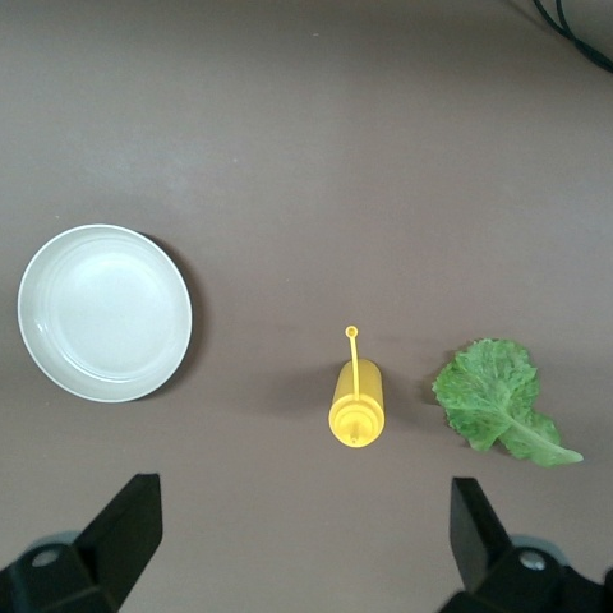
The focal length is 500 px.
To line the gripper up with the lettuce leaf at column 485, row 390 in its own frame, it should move 169 mm right and 71 mm down.
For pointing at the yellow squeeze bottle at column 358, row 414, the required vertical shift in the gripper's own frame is down.
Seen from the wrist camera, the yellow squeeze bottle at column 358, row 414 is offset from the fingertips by 26 mm right.
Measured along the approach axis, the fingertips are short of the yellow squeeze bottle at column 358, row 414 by 241 mm.
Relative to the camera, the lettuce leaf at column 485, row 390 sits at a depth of 536 mm.
